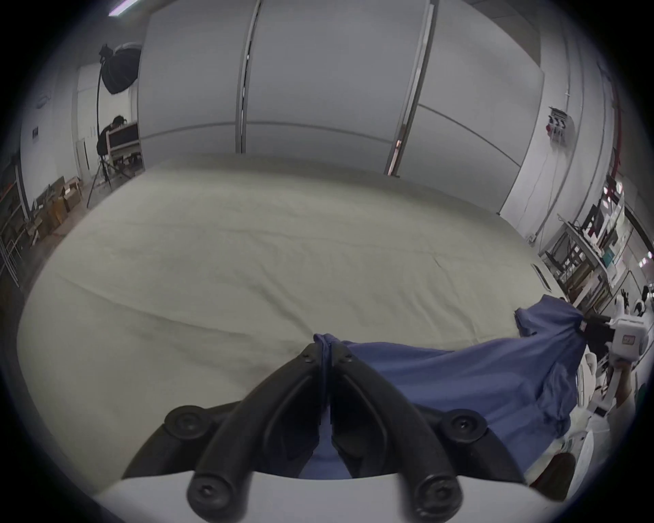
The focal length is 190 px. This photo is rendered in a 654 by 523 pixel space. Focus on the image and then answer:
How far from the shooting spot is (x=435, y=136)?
969mm

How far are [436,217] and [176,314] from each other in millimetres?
709

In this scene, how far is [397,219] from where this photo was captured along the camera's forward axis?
486 mm

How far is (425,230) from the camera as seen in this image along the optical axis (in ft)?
1.557

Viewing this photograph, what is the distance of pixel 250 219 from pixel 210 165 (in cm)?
46.4

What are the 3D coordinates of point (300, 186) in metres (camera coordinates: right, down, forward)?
(-0.077, -0.224, 0.536)

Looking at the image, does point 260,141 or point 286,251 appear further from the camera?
point 260,141

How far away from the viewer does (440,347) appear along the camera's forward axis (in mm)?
237

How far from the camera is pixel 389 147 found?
106.8 centimetres

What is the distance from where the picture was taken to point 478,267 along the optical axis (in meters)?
0.403

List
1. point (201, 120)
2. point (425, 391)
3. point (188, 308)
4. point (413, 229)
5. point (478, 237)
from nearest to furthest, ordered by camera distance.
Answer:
1. point (425, 391)
2. point (188, 308)
3. point (413, 229)
4. point (478, 237)
5. point (201, 120)

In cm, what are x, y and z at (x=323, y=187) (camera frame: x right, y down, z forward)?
(-1.2, -22.7, 55.6)

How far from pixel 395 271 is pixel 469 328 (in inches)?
6.88

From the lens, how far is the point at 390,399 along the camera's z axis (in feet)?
0.214

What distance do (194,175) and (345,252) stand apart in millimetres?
588

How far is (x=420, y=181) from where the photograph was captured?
1.199m

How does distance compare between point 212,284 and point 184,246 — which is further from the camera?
point 184,246

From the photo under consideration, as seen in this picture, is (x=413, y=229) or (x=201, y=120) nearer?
(x=413, y=229)

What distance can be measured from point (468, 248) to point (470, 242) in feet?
0.156

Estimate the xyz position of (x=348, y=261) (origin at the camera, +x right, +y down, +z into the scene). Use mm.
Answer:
(37, -1, 334)

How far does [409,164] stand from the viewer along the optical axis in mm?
1124

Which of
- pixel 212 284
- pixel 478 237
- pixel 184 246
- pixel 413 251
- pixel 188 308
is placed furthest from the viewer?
pixel 478 237

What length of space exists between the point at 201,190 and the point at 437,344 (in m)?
0.638
